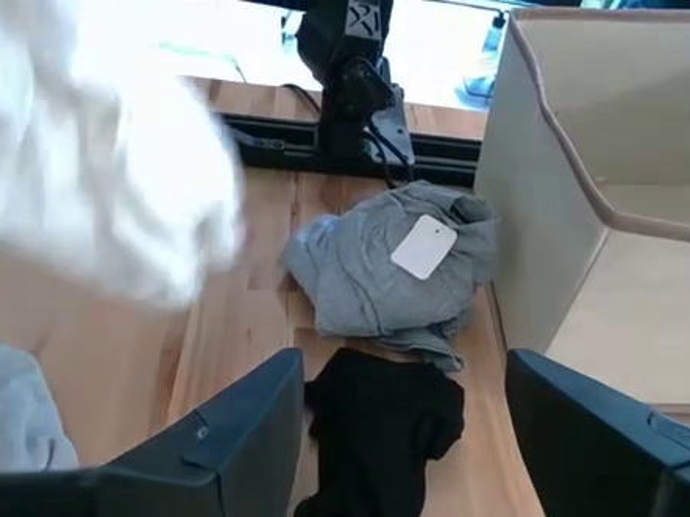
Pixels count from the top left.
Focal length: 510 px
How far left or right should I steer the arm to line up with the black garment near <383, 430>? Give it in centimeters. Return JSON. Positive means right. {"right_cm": -0.2}
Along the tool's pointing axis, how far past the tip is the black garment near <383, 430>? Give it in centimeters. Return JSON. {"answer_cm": 17.5}
